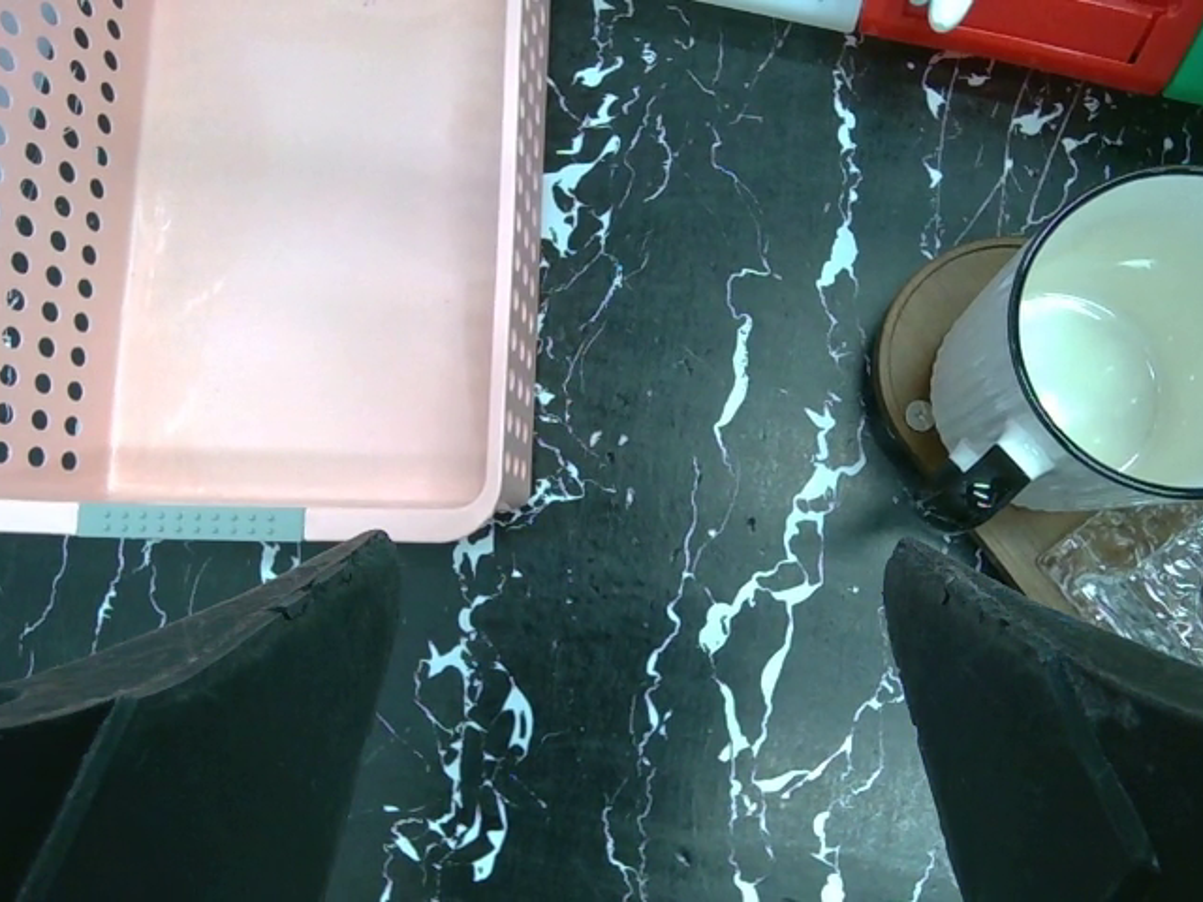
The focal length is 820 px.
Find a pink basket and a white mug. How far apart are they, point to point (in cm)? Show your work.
Pink basket: pixel (226, 329), depth ≈ 35.9 cm
White mug: pixel (1151, 357), depth ≈ 28.8 cm
Difference across the image ≈ 36.8 cm
Depth difference = 35.9 - 28.8 = 7.1 cm
Distance = √(difference across the image² + depth difference²) = √(36.8² + 7.1²) = 37.5 cm
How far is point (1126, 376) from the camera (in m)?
0.292
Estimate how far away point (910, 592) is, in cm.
13.4
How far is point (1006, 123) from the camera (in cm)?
34.2
